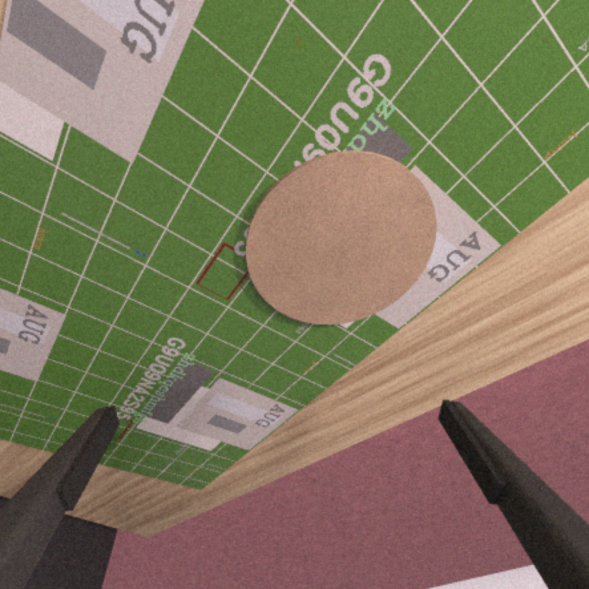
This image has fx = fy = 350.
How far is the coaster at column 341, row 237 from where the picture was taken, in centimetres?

17.4 cm

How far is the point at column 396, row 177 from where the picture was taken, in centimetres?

16.0 cm

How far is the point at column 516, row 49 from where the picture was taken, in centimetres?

14.1 cm

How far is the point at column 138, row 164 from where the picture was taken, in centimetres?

14.9 cm

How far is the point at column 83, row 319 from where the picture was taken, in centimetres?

19.3 cm

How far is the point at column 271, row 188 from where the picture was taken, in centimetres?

15.9 cm

